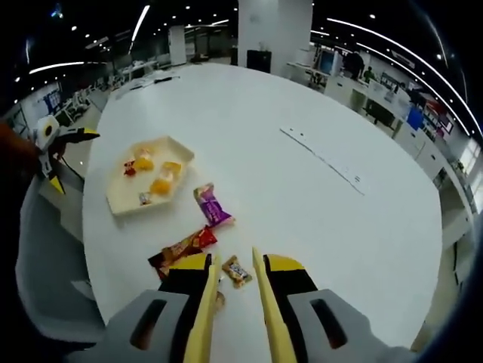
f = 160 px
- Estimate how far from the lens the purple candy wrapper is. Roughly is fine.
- about 26 cm
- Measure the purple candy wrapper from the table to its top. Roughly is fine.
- about 2 cm
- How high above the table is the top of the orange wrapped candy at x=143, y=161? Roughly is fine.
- about 3 cm
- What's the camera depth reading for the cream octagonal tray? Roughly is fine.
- about 28 cm
